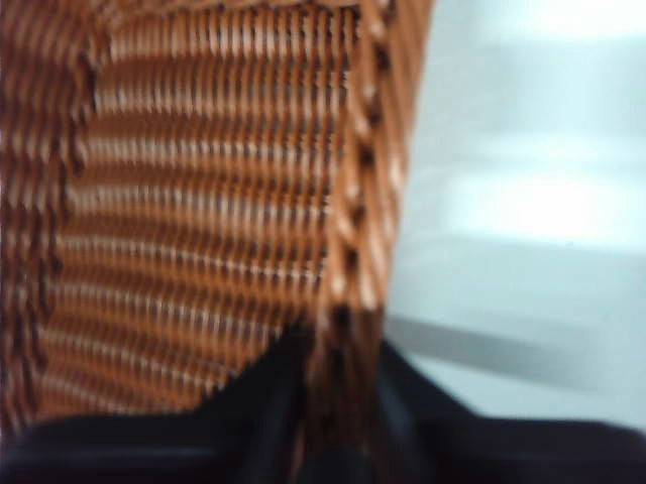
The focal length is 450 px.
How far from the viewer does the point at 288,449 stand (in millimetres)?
94

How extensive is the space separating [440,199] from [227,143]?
0.083 meters

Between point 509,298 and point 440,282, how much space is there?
0.021 meters

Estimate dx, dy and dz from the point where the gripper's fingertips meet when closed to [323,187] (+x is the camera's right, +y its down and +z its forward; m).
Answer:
(-0.004, -0.049, 0.037)

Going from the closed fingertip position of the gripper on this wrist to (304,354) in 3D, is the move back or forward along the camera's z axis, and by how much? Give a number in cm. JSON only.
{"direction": "back", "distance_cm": 1.7}

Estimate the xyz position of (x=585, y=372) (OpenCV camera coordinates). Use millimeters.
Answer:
(73, 38, 131)

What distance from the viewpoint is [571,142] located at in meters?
0.136

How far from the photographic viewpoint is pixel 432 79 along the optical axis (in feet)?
0.507

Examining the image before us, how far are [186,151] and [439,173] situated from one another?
0.327ft

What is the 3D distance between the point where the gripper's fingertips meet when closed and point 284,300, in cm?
4.4

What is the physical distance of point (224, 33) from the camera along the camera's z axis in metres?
0.176

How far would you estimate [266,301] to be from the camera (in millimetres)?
166

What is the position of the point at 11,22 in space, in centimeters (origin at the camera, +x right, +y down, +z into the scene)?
(-13.6, -9.3, 19.2)

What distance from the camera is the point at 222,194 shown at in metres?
0.175

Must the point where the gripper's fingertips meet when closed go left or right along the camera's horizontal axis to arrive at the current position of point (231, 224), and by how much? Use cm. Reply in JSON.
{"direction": "left", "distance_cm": 3.9}

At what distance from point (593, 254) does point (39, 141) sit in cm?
22.7

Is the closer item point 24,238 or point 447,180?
point 447,180

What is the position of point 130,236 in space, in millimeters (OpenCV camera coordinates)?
(-86, -2, 196)

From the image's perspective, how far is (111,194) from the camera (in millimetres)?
203

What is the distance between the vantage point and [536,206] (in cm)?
13.9

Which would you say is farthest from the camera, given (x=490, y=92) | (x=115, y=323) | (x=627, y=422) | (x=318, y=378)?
(x=115, y=323)

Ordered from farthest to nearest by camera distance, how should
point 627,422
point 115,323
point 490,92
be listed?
point 115,323, point 490,92, point 627,422

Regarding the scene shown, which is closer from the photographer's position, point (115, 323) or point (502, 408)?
point (502, 408)

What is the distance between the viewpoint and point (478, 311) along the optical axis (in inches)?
5.65

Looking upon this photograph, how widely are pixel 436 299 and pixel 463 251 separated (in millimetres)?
18

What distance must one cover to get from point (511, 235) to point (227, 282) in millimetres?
102

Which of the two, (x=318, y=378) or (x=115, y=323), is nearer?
(x=318, y=378)
